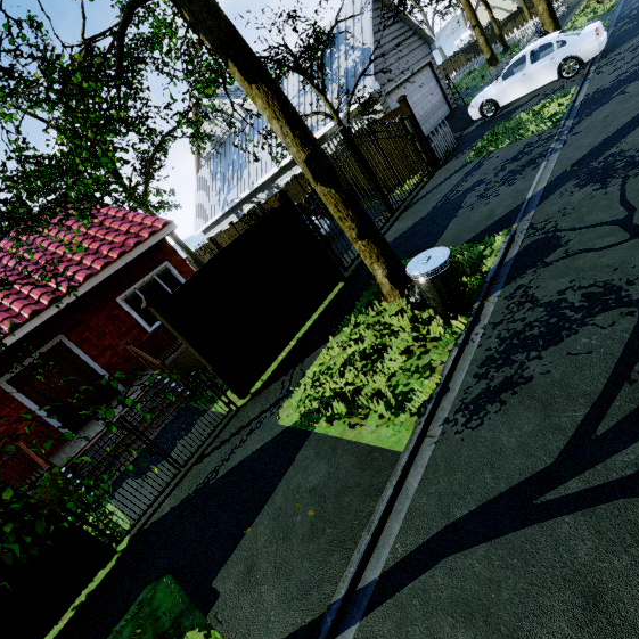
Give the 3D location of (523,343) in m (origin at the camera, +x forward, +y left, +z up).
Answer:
(4.16, -2.39, -0.28)

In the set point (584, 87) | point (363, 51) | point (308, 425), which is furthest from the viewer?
point (363, 51)

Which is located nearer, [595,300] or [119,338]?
[595,300]

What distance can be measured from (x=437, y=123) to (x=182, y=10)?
575 inches

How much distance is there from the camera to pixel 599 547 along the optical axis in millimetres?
2342

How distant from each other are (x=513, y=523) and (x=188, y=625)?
351cm

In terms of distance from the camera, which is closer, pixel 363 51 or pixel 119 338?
pixel 119 338

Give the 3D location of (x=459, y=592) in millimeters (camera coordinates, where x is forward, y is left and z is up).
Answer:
(2648, -1044, -2030)

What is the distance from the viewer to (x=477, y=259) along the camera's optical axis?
20.8ft

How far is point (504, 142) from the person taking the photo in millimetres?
10401

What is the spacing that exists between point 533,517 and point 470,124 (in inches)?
661

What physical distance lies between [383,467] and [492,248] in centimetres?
422

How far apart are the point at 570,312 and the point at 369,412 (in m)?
2.70

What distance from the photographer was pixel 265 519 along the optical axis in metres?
4.41

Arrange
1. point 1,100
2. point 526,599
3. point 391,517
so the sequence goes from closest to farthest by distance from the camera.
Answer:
point 526,599 < point 391,517 < point 1,100

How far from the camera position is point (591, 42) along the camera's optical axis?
36.7 ft

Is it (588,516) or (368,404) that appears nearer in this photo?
(588,516)

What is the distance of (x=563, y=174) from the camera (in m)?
6.89

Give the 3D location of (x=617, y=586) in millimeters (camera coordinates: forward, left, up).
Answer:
(2149, -1838, -1640)

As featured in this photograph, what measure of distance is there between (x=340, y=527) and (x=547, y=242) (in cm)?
500

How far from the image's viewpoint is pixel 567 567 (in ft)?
7.76

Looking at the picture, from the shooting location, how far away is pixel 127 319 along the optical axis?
37.0 feet

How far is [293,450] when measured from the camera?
202 inches
